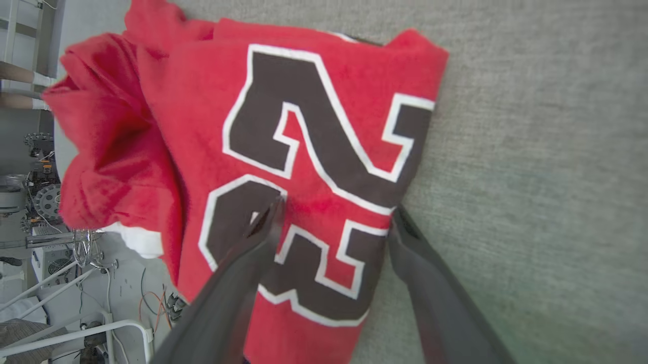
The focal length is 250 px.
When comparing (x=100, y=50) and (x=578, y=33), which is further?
(x=100, y=50)

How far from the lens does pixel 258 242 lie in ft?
0.268

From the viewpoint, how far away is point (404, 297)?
0.099 meters

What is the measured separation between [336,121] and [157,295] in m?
1.311

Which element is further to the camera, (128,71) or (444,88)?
(128,71)

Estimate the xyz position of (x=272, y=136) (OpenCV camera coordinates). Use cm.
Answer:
(-2.1, -1.8, 10.2)

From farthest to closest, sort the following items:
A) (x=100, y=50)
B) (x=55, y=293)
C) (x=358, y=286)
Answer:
(x=55, y=293), (x=100, y=50), (x=358, y=286)

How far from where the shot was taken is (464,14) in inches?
3.10

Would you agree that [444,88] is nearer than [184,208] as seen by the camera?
Yes

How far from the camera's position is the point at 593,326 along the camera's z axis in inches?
2.69

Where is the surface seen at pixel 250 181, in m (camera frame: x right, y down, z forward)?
(-0.032, 0.000, 0.111)

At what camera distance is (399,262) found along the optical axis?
0.083 m

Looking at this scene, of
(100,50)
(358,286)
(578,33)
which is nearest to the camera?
(578,33)

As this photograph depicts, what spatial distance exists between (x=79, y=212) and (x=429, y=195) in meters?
0.199

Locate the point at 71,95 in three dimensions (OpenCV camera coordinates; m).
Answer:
(-0.132, -0.045, 0.124)

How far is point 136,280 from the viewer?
1.172 m

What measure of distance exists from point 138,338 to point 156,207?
1453mm

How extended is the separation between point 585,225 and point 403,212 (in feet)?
0.170

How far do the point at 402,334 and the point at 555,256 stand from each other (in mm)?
63

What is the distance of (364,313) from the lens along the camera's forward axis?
3.95 inches

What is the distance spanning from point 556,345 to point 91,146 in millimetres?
221

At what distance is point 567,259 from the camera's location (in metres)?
0.071

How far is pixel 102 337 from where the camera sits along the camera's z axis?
1.216m
